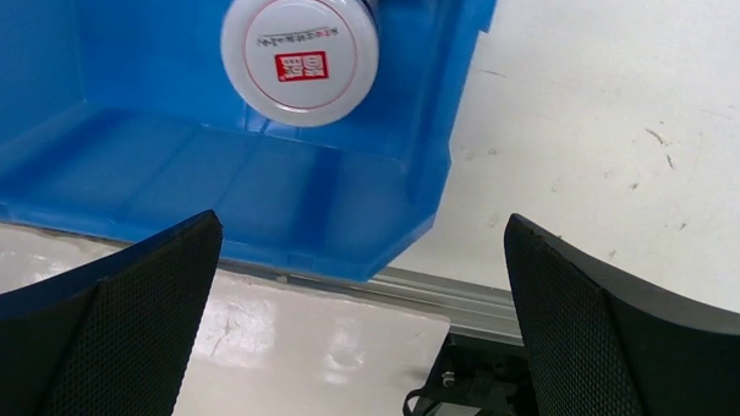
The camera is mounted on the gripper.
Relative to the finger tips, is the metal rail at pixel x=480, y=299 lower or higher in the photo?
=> In the photo, the metal rail at pixel x=480, y=299 appears lower than the finger tips.
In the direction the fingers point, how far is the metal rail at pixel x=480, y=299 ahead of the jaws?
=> Still 3.0 inches.
